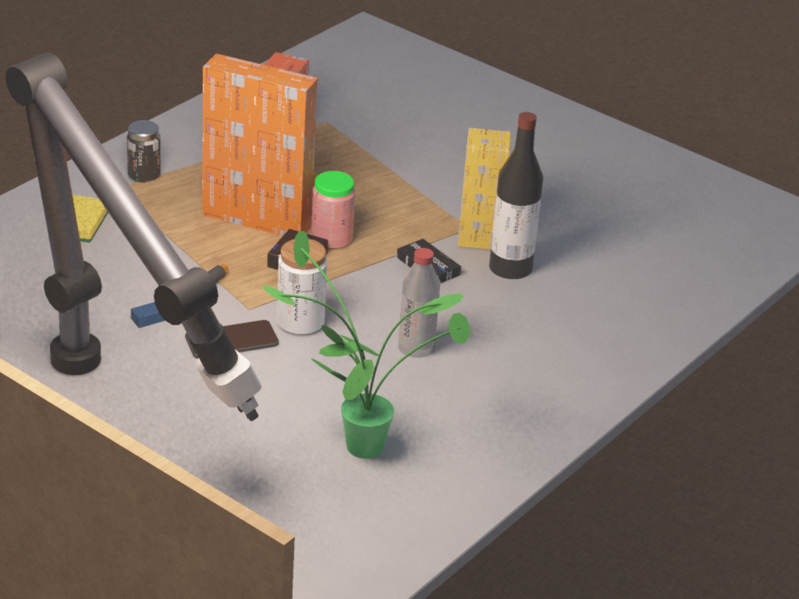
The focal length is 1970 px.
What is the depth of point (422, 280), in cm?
312.0
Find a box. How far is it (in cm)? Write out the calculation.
Location: (258, 145)
Edges: (203, 143), (314, 147)
Span in the image = √((314 - 203)² + (147 - 143)²) = 111 px
Real span ≈ 19.9 cm
Distance = focal length · real span / span in the image = 1970 · 19.9 / 111 = 353.2 cm
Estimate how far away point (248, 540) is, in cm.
241.7
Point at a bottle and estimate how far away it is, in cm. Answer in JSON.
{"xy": [413, 297], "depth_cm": 313.2}
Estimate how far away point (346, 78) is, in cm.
394.4
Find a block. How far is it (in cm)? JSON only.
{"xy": [145, 315], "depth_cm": 321.3}
